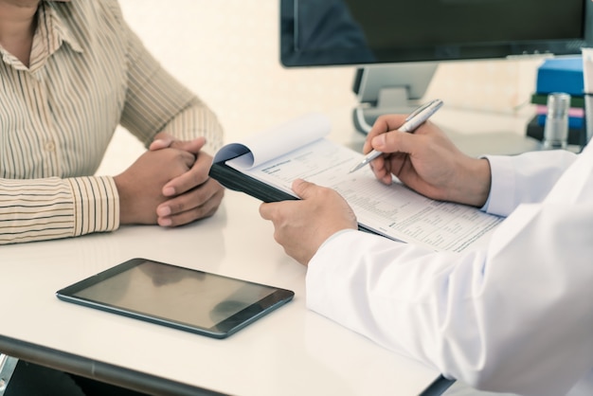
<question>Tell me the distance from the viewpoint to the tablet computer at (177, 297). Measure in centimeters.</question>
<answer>98.4cm</answer>
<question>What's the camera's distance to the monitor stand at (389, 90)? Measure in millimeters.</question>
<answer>1571mm</answer>
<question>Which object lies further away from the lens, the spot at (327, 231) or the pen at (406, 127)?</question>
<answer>the pen at (406, 127)</answer>
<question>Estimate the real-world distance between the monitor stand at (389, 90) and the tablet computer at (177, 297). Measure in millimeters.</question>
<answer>665mm</answer>
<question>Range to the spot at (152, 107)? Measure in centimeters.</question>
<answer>144.5cm</answer>
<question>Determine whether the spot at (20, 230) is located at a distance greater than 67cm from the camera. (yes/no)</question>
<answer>yes</answer>
